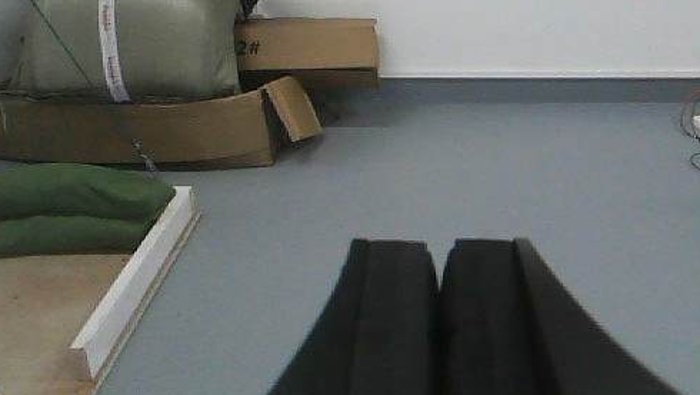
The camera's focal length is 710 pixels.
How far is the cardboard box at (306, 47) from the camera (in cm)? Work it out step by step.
Actual size ≈ 23.4 cm
Edge pixels: (306, 19), (306, 86)
Apparent size = 86 − 19 = 67 px
Distance = focal length × actual size / apparent size = 710 × 23.4 / 67 = 248.0 cm
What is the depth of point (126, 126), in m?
2.122
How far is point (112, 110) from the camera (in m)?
2.100
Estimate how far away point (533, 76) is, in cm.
269.8
